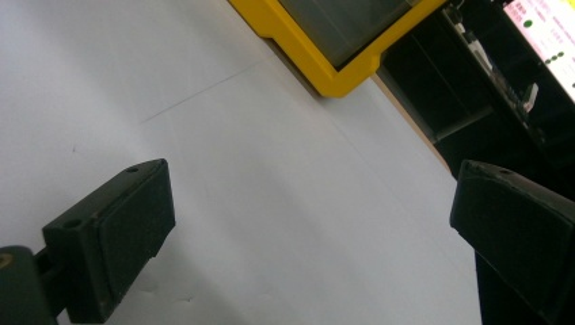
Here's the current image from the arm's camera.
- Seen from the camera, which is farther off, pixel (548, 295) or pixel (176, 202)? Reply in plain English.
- Pixel (176, 202) is deeper.
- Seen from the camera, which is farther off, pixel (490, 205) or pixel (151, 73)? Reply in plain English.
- Pixel (151, 73) is deeper.
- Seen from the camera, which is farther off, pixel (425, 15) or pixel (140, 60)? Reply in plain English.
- Pixel (425, 15) is deeper.
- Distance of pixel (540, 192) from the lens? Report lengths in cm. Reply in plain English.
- Estimated at 6.8 centimeters.
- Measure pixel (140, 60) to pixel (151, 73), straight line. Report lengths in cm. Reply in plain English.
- The distance is about 0.9 centimeters.
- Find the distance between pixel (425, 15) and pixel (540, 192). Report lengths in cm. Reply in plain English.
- Just about 14.9 centimeters.
